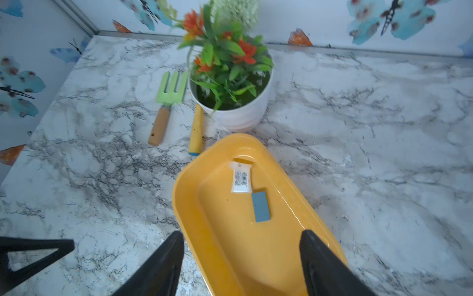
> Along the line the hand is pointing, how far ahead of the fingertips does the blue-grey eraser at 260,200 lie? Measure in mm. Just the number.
151
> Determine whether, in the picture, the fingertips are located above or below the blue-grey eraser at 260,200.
below
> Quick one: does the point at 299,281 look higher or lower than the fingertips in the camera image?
lower
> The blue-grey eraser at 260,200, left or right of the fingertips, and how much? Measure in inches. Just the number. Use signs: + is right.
1.4
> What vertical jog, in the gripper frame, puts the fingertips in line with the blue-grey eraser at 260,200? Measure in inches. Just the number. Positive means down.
4.5
